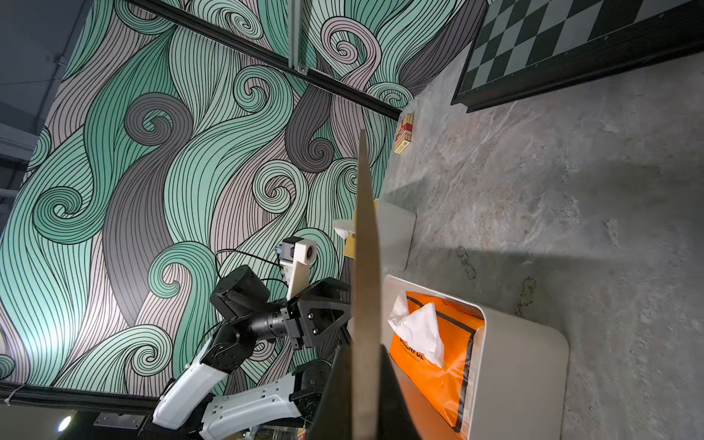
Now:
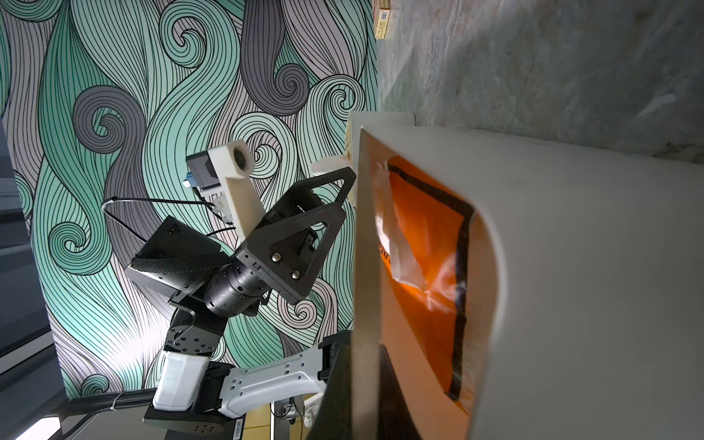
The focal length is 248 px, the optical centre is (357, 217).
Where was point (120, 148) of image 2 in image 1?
[158, 145]
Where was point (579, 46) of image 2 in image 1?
[507, 230]
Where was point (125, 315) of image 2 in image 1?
[78, 297]
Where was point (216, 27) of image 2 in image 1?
[279, 94]
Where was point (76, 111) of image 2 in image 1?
[135, 104]
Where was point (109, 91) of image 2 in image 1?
[173, 101]
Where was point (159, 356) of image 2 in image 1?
[93, 352]
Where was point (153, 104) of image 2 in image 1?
[204, 124]
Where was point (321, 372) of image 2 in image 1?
[292, 394]
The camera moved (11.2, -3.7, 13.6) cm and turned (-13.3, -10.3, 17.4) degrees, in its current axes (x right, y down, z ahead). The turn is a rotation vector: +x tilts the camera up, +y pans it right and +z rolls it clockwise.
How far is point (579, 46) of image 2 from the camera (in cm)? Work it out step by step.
Same point in image 1: (507, 230)
Lens distortion: small, but non-square pixels can throw off triangulation
Depth ~ 10.9 cm
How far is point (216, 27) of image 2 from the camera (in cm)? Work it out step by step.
Same point in image 1: (279, 94)
Lens distortion: small, but non-square pixels can throw off triangulation
Depth ~ 64.2 cm
